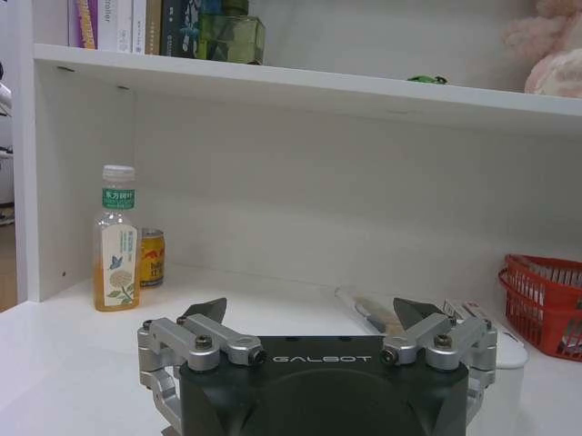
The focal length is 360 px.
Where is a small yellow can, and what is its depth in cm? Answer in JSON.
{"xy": [152, 236], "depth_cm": 58.3}
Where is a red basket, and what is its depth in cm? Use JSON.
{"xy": [544, 286], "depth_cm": 51.2}
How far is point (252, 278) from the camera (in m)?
0.697
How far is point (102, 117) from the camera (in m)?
0.588
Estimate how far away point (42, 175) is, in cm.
48.1
